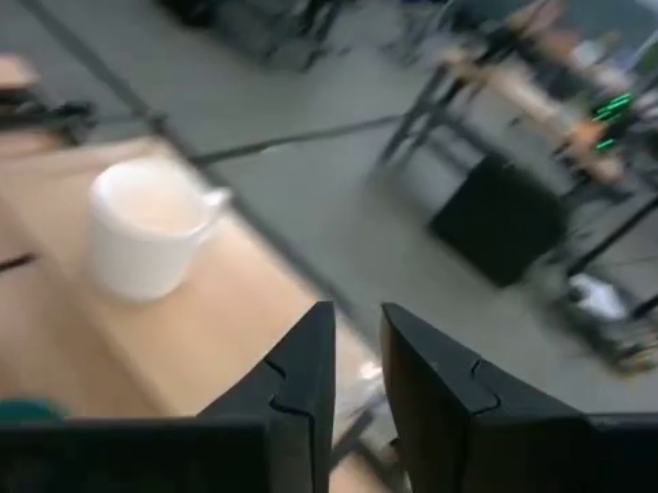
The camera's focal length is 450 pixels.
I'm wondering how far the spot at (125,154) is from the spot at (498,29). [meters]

3.01 m

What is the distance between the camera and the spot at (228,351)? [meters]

0.39 m

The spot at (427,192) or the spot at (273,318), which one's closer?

the spot at (273,318)

